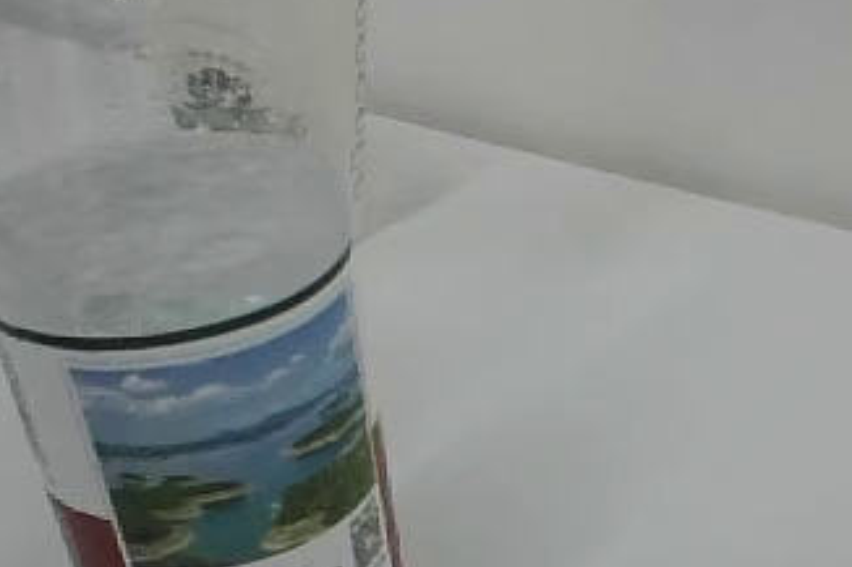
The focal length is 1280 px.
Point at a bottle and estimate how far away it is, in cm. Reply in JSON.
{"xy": [150, 212], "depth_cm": 19.5}
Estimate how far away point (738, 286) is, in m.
0.469
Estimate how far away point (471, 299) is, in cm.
47.2
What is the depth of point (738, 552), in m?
0.346
